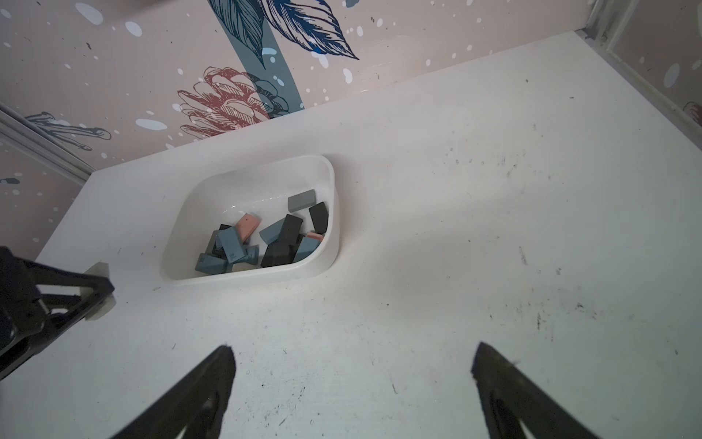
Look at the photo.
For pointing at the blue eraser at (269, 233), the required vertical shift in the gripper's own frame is down.
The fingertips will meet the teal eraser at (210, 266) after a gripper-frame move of 8.3 inches left, 5.3 inches down and 9.1 inches forward.
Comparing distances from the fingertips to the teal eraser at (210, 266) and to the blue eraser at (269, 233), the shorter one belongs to the blue eraser.
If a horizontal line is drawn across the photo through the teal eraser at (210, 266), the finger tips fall below it.
